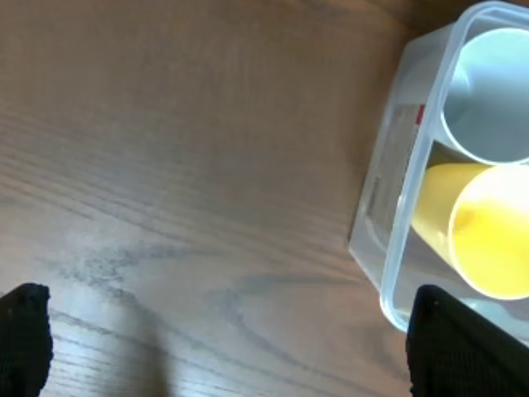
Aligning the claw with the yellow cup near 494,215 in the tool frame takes 0.170 meters right and 0.118 meters down.
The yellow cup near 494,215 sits 0.284 meters from the gripper's fingertips.
